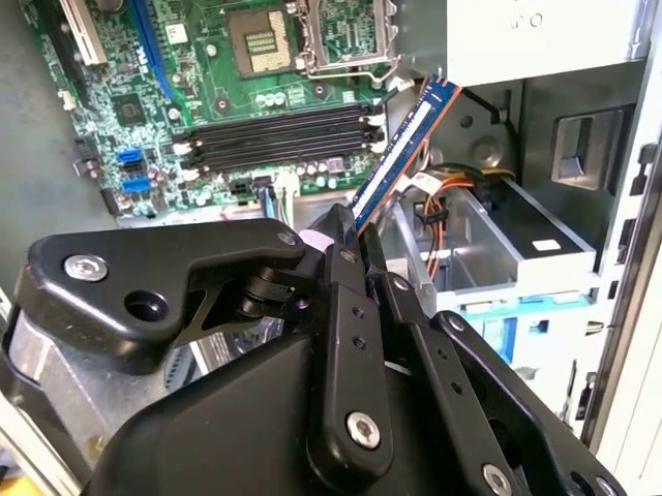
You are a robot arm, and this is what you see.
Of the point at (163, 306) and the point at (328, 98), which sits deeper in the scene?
the point at (328, 98)
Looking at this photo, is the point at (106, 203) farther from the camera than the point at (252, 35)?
yep
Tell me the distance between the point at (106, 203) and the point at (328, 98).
about 20.4 centimetres
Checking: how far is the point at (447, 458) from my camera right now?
about 6.9 centimetres
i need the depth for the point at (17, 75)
about 27.2 centimetres
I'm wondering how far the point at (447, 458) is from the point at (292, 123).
about 28.2 centimetres
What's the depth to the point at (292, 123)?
about 31.4 centimetres
